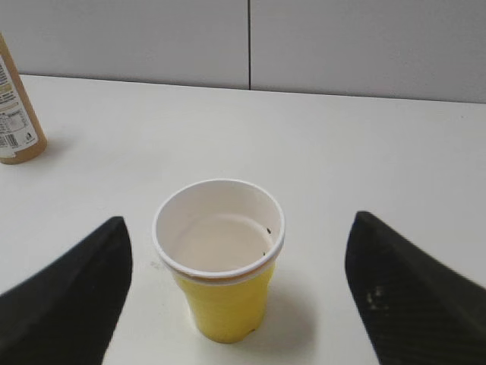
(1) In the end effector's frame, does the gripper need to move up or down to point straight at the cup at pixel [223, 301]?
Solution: down
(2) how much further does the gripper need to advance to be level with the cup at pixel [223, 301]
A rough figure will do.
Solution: 5 cm
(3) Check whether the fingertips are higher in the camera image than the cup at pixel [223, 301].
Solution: yes
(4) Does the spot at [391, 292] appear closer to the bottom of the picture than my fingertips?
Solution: yes
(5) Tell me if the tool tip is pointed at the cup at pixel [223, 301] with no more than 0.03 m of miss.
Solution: no
